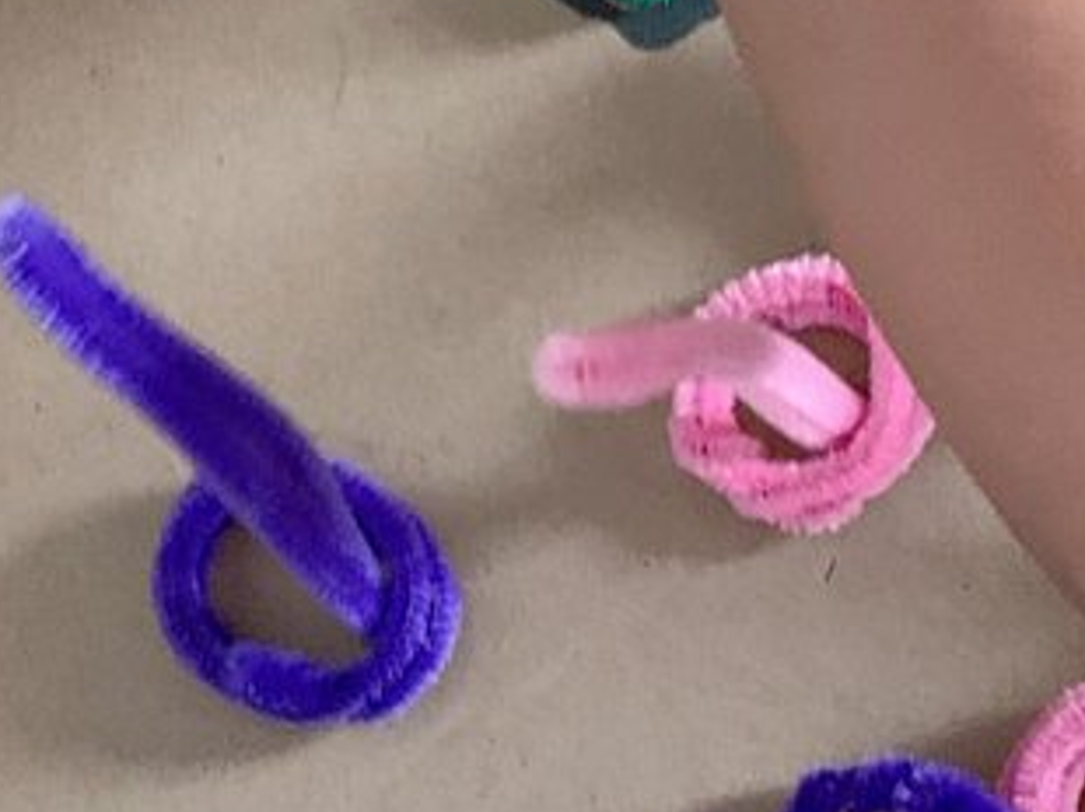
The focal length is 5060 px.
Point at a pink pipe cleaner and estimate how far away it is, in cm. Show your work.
Position in the image: (761, 386)
Edge pixels: (547, 341), (929, 439)
Span in the image = sqrt((929 - 547)**2 + (439 - 341)**2) = 394 px
Physical span ~ 5.0 cm
Depth = focal length * physical span / span in the image = 5060 * 5.0 / 394 = 64.2 cm
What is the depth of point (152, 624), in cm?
65.9
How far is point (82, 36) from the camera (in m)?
0.667
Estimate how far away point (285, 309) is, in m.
0.663
